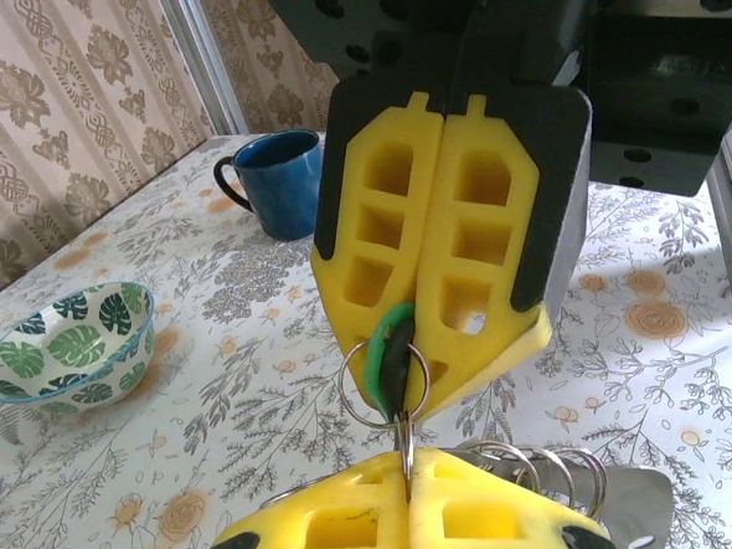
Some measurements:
Query: Sideways, where's the patterned bowl seen at [76, 357] compared to the fingertips? In inches, please. Round it.
Result: 11 to the left
Query: Measured only along the gripper's pointing direction, how far away from the fingertips is the patterned bowl seen at [76, 357]? In inches, please. Round it. Leave out the unit.
Result: 10
